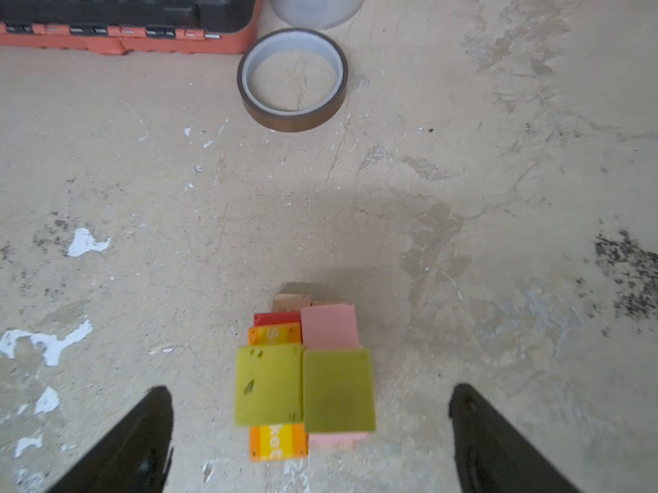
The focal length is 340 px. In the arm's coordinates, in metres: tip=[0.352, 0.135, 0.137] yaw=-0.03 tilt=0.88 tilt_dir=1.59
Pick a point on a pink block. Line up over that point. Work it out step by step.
Pink block: at (329, 326)
Going straight down, the gripper lands at: (312, 395)
Gap right in the image ≈ 0.008 m
Gap up in the image ≈ 0.029 m
Image right, in the arm's axes = (cos(yaw), sin(yaw)) = (cos(-0.03), sin(-0.03)) = (1.000, -0.030)
Image up, in the arm's axes = (-sin(yaw), cos(yaw)) = (0.030, 1.000)
Move = gap right * image right + gap up * image up = 0.008 * (1.000, -0.030) + 0.029 * (0.030, 1.000) = (0.009, 0.029) m
Target = tip + move = (0.352, 0.135) + (0.009, 0.029) = (0.361, 0.164) m
Distance to move = sqrt(0.009^2 + 0.029^2) = 0.030 m
Lined up before the move (within 0.02 m)? 0.030 >= 0.02, so no
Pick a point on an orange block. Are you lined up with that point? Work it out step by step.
Orange block: at (278, 440)
Going straight down, the gripper lands at: (312, 395)
Gap right in the image ≈ -0.018 m
Gap up in the image ≈ -0.020 m
Image right, in the arm's axes = (cos(yaw), sin(yaw)) = (cos(-0.03), sin(-0.03)) = (1.000, -0.030)
Image up, in the arm's axes = (-sin(yaw), cos(yaw)) = (0.030, 1.000)
Move = gap right * image right + gap up * image up = -0.018 * (1.000, -0.030) + (-0.020) * (0.030, 1.000) = (-0.019, -0.019) m
Target = tip + move = (0.352, 0.135) + (-0.019, -0.019) = (0.333, 0.116) m
Distance to move = sqrt((-0.019)^2 + (-0.019)^2) = 0.027 m
Lined up (within 0.02 m)? 0.027 >= 0.02, so no
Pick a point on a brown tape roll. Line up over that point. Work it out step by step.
Brown tape roll: at (293, 79)
Going straight down, the gripper lands at: (312, 395)
Gap right in the image ≈ -0.018 m
Gap up in the image ≈ 0.227 m
Image right, in the arm's axes = (cos(yaw), sin(yaw)) = (cos(-0.03), sin(-0.03)) = (1.000, -0.030)
Image up, in the arm's axes = (-sin(yaw), cos(yaw)) = (0.030, 1.000)
Move = gap right * image right + gap up * image up = -0.018 * (1.000, -0.030) + 0.227 * (0.030, 1.000) = (-0.011, 0.228) m
Target = tip + move = (0.352, 0.135) + (-0.011, 0.228) = (0.341, 0.363) m
Distance to move = sqrt((-0.011)^2 + 0.228^2) = 0.228 m
Lined up before the move (within 0.02 m)? 0.228 >= 0.02, so no
